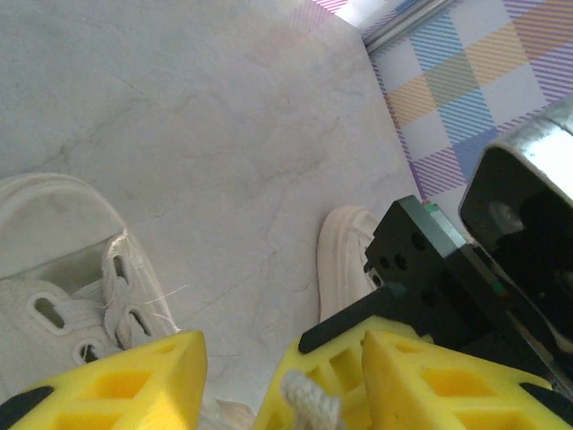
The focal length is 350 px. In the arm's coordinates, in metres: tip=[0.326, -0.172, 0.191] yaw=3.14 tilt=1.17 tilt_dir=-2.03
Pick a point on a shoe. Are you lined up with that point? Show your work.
Shoe: pixel (346, 232)
Spot straight below the gripper: (64, 386)
Error right in the image ~ 0.232 m
Error up in the image ~ 0.163 m
Image right, in the arm's axes = (cos(yaw), sin(yaw)) = (cos(3.14), sin(3.14)) = (-1.000, 0.002)
Image up, in the arm's axes = (-sin(yaw), cos(yaw)) = (-0.002, -1.000)
Move = error right * image right + error up * image up = 0.232 * (-1.000, 0.002) + 0.163 * (-0.002, -1.000) = (-0.232, -0.163) m
Target = tip + move = (0.326, -0.172) + (-0.232, -0.163) = (0.094, -0.335) m
Length of the move = sqrt((-0.232)**2 + (-0.163)**2) = 0.284 m
Lined up (within 0.02 m)? 0.284 >= 0.02, so no
